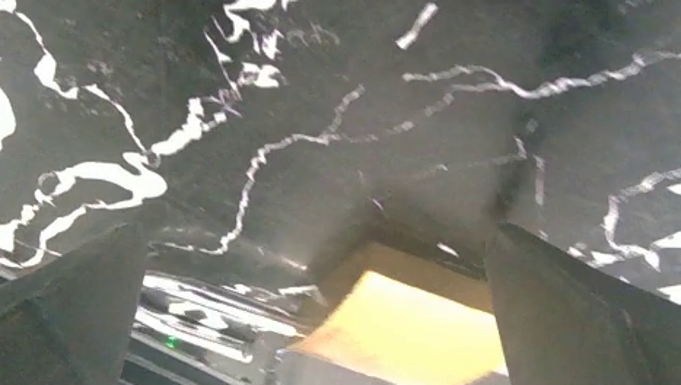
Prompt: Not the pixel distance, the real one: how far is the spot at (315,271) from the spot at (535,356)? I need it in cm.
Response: 8.4 cm

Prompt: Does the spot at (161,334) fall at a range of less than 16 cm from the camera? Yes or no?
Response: No

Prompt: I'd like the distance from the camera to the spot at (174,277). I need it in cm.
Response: 21.1 cm

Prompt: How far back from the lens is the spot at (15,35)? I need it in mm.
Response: 128 mm

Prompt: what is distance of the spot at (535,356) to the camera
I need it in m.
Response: 0.119 m

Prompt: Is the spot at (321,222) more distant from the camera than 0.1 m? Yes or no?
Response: Yes

